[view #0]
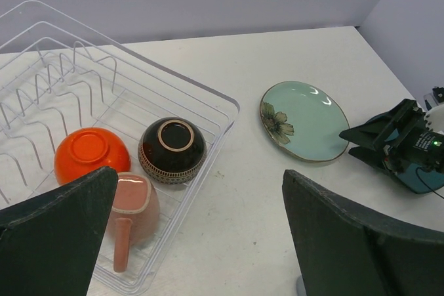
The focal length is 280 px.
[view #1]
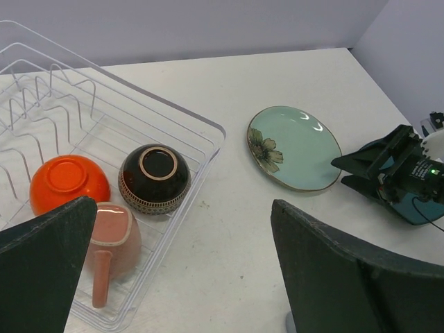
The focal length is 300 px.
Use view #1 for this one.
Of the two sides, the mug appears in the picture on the left.
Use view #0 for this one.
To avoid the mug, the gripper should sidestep right.
